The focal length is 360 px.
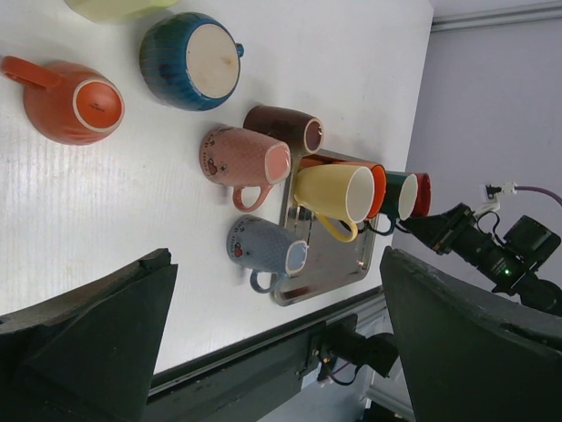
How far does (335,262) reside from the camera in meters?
0.705

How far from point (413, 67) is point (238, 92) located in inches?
22.69

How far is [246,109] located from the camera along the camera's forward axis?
0.446 meters

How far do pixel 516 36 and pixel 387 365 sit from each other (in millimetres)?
792

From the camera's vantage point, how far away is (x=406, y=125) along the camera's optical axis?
2.824ft

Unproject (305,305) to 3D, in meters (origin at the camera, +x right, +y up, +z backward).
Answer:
(0.045, -0.172, -0.648)

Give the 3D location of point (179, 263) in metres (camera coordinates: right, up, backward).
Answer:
(-0.116, -0.060, -0.409)

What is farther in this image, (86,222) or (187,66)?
(86,222)

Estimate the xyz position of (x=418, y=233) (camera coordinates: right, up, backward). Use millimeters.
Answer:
(261, -43, -674)

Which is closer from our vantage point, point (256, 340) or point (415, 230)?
point (256, 340)

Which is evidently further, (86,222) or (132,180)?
(132,180)

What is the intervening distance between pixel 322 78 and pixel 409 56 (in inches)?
14.00

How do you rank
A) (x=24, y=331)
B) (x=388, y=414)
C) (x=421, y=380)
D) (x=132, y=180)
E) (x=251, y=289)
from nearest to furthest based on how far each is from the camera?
(x=24, y=331) < (x=421, y=380) < (x=132, y=180) < (x=251, y=289) < (x=388, y=414)

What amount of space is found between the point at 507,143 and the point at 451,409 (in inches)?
35.90

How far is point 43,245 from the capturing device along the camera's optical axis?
11.59 inches

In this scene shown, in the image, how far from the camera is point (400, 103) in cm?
80.7

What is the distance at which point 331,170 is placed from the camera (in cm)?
50.8

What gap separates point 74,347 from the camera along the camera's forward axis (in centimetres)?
7.8

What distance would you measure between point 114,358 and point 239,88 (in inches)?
15.08

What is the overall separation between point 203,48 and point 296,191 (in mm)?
274

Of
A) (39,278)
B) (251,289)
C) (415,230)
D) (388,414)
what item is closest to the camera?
(39,278)

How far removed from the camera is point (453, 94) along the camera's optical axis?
2.945 feet

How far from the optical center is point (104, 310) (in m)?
0.090
